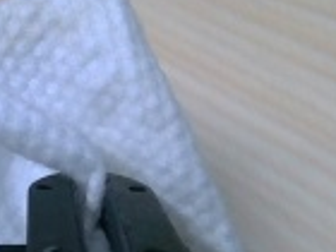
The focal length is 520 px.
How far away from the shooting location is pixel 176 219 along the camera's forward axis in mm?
103

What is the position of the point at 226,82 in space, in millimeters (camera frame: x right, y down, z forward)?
(16, -12, 166)

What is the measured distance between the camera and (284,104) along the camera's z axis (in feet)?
0.525

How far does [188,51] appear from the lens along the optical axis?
0.174 metres

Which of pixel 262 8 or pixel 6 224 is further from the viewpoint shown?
pixel 262 8

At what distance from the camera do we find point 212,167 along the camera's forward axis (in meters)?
0.150

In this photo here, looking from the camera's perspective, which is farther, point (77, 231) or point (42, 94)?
point (42, 94)

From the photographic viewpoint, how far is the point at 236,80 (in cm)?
16.6

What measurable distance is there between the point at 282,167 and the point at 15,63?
7.7 centimetres

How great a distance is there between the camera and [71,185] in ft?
0.306

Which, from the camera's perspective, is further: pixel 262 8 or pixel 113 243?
pixel 262 8

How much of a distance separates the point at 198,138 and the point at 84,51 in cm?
5.9

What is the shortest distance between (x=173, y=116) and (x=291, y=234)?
0.048 metres

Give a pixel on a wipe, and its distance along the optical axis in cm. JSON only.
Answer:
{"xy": [89, 116], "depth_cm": 10.8}

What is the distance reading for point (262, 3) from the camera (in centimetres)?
18.3

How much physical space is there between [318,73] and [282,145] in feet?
0.086

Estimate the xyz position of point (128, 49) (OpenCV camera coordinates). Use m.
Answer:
(-0.008, -0.015, 0.107)

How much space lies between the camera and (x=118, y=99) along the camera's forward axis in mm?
109
